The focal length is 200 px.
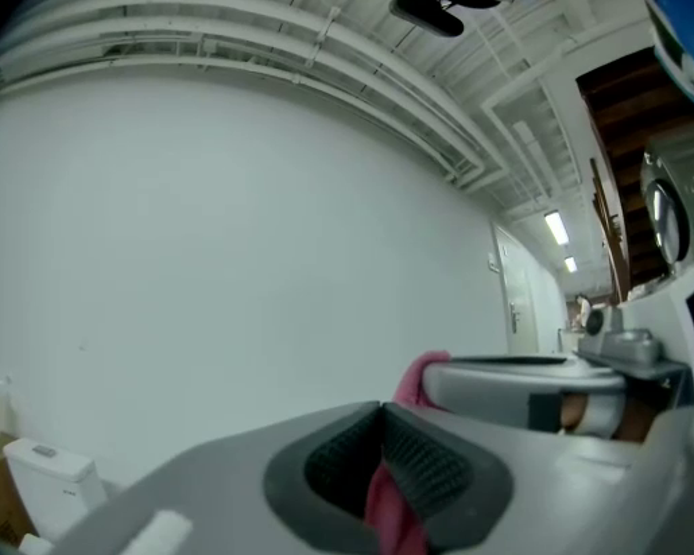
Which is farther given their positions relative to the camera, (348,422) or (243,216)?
(243,216)

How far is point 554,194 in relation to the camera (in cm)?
167.7

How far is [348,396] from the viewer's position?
769 millimetres

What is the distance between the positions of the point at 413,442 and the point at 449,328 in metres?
1.303

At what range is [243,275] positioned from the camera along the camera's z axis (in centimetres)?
74.6

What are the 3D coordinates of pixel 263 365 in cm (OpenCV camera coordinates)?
(-30.7, 30.8, 67.5)

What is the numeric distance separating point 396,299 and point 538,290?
128.93 inches

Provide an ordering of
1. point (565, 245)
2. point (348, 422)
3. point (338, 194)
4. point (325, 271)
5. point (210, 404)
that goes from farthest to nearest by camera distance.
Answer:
1. point (565, 245)
2. point (338, 194)
3. point (325, 271)
4. point (210, 404)
5. point (348, 422)

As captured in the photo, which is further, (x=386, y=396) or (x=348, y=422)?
(x=386, y=396)

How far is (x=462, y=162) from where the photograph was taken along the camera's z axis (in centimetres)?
163.6

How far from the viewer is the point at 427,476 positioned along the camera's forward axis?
2.09 inches

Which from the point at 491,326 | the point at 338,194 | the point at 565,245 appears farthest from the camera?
the point at 565,245

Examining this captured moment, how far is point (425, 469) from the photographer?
55 mm

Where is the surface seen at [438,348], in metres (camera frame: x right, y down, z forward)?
(0.544, 0.422, 1.086)

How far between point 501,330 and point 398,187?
62.67 inches

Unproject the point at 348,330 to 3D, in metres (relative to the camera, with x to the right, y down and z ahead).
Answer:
(0.003, 0.230, 0.863)

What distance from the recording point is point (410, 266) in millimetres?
1159

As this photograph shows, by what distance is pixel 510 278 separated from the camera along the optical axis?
1922 mm

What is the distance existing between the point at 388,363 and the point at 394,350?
0.223 feet

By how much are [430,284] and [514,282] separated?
65.43 inches

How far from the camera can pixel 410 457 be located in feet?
0.217

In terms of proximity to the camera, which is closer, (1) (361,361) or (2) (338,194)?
(1) (361,361)

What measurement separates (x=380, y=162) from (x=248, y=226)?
3.284 ft
